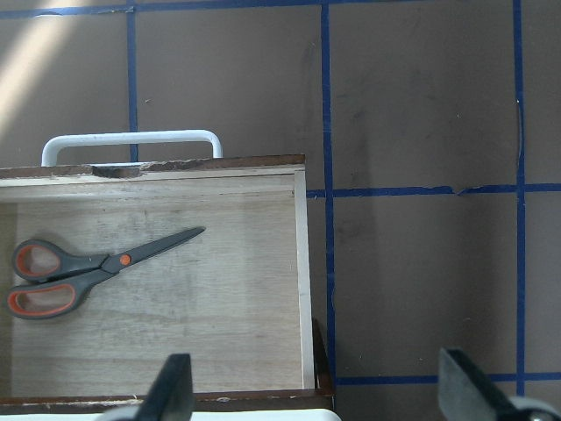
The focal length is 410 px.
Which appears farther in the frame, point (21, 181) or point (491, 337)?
point (491, 337)

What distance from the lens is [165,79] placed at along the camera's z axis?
501mm

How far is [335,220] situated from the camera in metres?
0.50

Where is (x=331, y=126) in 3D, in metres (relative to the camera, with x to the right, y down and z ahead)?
(0.061, -0.104, 0.497)

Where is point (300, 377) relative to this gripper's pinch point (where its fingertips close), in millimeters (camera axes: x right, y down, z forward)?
(5, 97, 221)

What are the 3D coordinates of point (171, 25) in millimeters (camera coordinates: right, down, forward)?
(-136, -229, 499)

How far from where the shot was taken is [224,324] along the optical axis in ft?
1.27

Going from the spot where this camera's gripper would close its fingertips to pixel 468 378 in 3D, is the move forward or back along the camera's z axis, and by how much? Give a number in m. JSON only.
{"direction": "back", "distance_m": 0.038}

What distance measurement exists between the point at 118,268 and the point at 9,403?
0.13 m

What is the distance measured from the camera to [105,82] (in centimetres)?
50.3

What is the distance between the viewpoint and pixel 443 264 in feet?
1.64

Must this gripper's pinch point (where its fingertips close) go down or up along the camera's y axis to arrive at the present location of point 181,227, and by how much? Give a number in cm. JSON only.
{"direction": "up", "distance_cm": 4.3}

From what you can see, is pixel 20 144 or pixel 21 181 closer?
pixel 21 181

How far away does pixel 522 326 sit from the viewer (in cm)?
49.9

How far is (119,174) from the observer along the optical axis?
353mm

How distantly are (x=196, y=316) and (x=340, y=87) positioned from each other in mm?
313

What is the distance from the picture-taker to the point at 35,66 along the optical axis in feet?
1.66

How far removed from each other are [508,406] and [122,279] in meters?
0.36

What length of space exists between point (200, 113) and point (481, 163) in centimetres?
34.9

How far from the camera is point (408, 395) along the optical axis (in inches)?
19.85

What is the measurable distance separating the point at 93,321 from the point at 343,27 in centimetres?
42.9

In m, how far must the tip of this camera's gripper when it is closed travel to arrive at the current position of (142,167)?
0.24

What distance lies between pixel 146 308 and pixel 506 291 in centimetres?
41.8

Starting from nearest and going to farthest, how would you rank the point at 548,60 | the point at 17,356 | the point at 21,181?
the point at 21,181 < the point at 17,356 < the point at 548,60

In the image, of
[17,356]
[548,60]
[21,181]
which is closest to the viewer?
[21,181]

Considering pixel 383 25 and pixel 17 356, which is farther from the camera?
pixel 383 25

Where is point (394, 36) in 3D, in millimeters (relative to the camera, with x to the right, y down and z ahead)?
(137, -213, 493)
